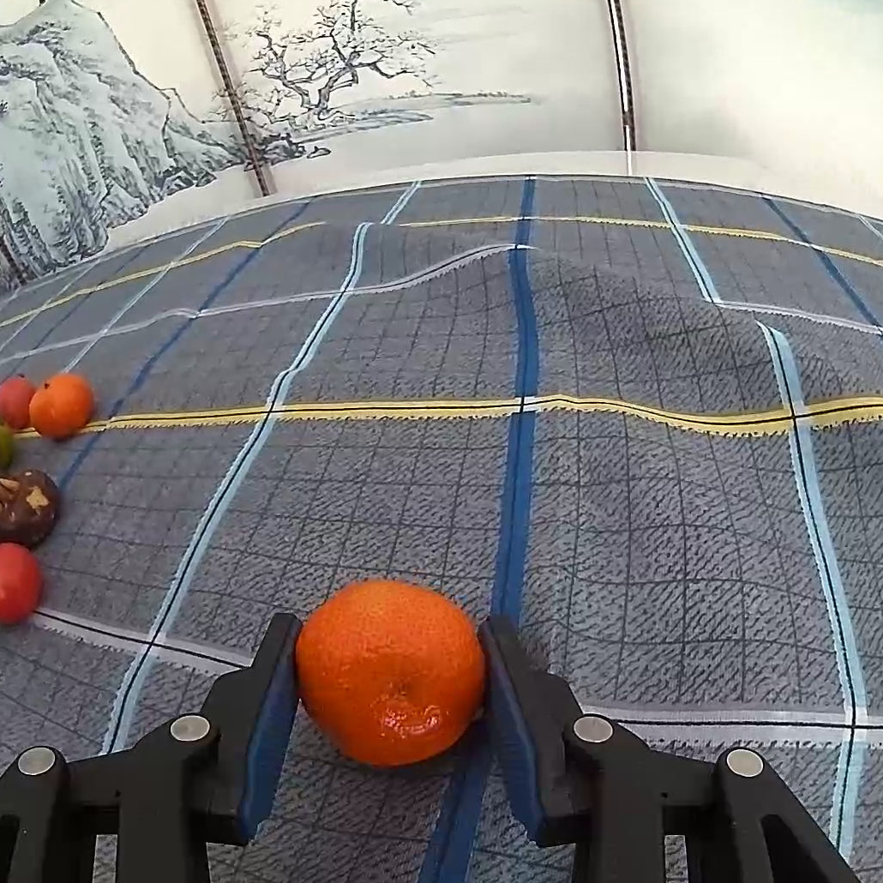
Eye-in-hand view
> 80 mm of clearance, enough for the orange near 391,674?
Yes
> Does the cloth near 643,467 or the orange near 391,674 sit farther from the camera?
Between the orange near 391,674 and the cloth near 643,467, the one that lies farther from the camera is the cloth.
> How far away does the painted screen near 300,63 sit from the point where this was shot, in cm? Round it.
In camera coordinates, the painted screen near 300,63 has a depth of 50 cm.
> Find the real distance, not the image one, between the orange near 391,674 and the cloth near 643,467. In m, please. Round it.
The estimated distance from the cloth near 643,467 to the orange near 391,674 is 0.10 m.
